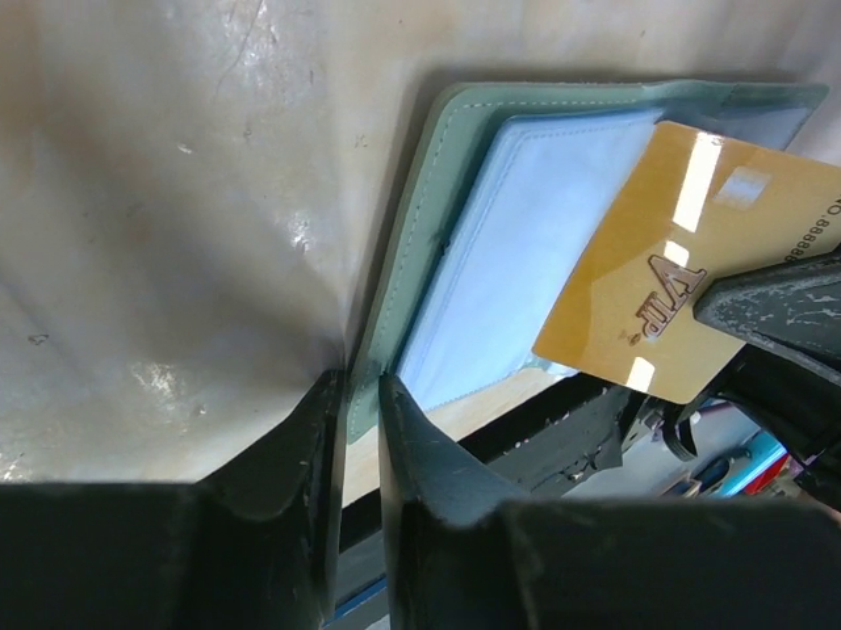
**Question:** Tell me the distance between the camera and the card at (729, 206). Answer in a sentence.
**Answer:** That's 14.4 centimetres.

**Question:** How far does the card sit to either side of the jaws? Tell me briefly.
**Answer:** Just about 9.5 centimetres right.

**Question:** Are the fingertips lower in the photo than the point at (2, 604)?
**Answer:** No.

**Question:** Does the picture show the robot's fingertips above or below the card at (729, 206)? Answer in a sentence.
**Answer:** In the picture, the robot's fingertips are below the card at (729, 206).

